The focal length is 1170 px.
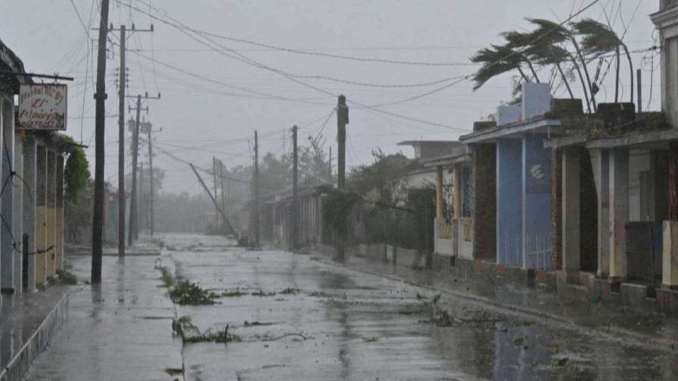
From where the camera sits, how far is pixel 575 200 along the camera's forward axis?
27547mm

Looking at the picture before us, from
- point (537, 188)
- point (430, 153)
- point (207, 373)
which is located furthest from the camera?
point (430, 153)

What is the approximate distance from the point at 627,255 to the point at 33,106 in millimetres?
12147

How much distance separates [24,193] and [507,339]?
490 inches

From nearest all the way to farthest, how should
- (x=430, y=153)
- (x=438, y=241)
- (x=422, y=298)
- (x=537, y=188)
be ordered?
(x=422, y=298) < (x=537, y=188) < (x=438, y=241) < (x=430, y=153)

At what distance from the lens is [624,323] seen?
2009 cm

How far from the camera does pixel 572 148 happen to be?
2758cm

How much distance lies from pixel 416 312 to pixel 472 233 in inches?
548

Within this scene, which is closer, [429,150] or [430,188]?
[430,188]

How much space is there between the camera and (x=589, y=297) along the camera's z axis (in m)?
25.1

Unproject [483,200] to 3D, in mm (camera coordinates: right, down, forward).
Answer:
(4472, 315, 35969)

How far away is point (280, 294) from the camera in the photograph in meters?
28.0

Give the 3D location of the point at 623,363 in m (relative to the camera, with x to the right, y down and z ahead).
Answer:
(3.54, 2.16, 14.52)

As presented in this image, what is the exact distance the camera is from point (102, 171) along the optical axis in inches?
1265

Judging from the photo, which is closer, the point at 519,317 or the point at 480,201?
the point at 519,317

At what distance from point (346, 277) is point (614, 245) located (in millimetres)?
13997

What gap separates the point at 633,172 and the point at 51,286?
14.4m

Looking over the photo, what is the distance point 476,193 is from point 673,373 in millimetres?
22433

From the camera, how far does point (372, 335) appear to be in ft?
58.9

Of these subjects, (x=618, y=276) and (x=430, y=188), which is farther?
(x=430, y=188)

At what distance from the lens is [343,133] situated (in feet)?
168

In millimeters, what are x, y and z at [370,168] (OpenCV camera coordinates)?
(1400, -962, 51969)

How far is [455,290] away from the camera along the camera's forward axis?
97.0 feet
